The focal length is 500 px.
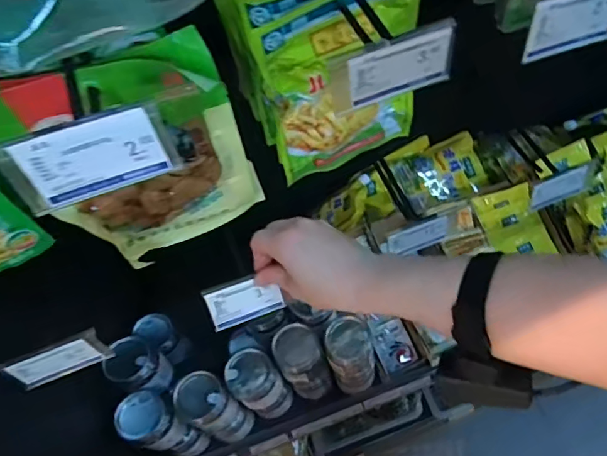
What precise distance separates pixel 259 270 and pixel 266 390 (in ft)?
1.203

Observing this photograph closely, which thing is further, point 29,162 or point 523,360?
point 523,360

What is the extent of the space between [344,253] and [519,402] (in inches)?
6.68

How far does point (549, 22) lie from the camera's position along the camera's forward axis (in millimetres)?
295

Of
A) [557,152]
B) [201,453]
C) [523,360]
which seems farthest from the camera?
[557,152]

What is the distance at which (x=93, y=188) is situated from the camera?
292mm

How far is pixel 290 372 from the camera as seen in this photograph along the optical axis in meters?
0.780

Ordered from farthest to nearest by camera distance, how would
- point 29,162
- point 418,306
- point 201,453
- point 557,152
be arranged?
point 557,152, point 201,453, point 418,306, point 29,162

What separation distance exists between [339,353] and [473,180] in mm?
482

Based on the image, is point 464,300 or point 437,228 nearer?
point 464,300

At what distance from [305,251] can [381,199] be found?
0.606 meters

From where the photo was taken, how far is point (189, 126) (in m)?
0.384

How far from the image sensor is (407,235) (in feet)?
1.612

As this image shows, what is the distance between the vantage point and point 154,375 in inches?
31.68

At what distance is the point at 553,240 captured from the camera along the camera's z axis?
3.149 ft

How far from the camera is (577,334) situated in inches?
11.26

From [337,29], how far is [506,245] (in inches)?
27.33

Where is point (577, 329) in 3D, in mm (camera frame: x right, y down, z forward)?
(167, 62, 285)

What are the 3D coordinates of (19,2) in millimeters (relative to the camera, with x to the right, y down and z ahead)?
(-114, -92, 224)

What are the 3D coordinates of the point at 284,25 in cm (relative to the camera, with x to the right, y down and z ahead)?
(-1.2, -14.2, 35.6)

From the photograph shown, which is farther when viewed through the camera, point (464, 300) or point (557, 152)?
point (557, 152)

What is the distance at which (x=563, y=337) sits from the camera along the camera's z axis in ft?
0.960

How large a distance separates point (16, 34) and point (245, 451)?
0.835 m
